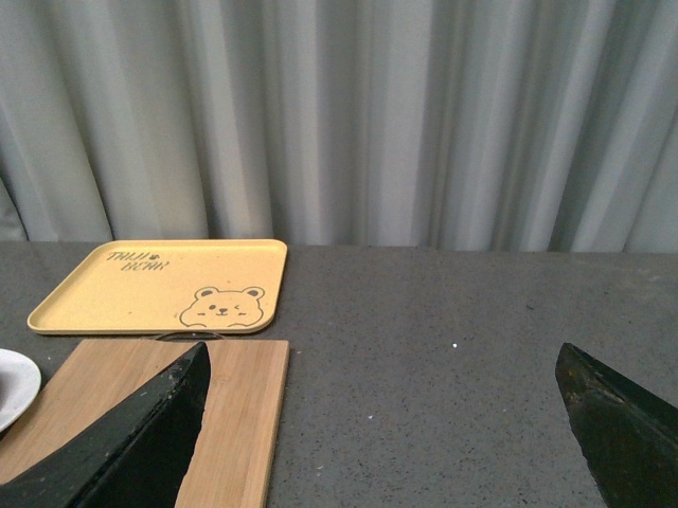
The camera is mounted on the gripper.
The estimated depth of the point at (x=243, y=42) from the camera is 58cm.
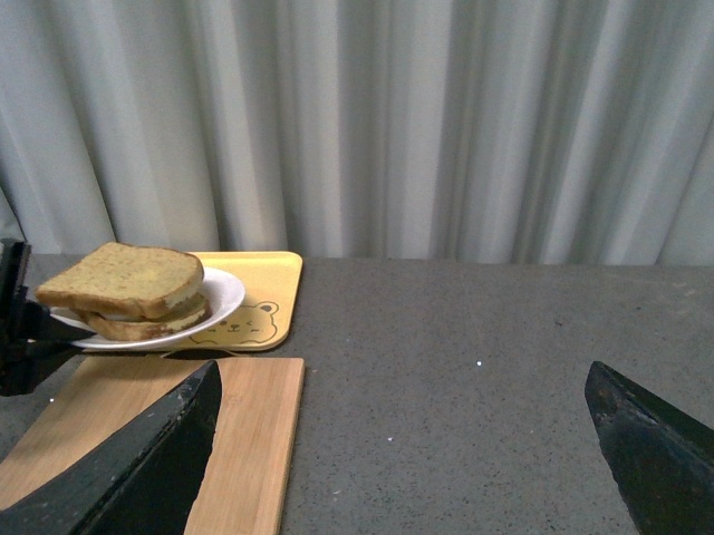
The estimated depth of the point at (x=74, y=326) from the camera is 43cm.
